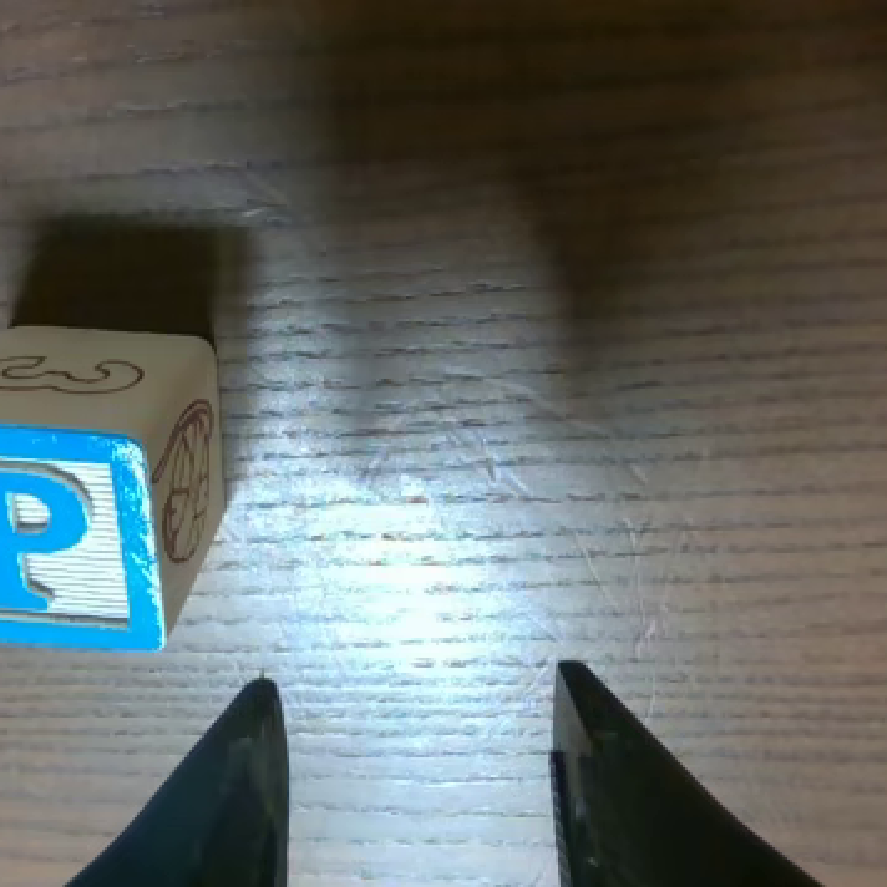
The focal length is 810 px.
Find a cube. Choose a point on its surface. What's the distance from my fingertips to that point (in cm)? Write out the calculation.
Where the fingertips would meet: at (396, 741), depth ≈ 9.5 cm
Cube: at (48, 452), depth ≈ 8.6 cm
Ahead = object depth − fingertip depth = 8.6 − 9.5 = -0.9 cm
Right of the fingertips ≈ -3.7 cm
Down from the fingertips ≈ -3.4 cm
Straight-line distance = √(ahead² + right² + down²) = √((-0.9)² + (-3.7)² + (-3.4)²) = 5.1 cm
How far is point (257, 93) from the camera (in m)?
0.10
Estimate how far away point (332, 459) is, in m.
0.12
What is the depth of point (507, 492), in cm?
12.0
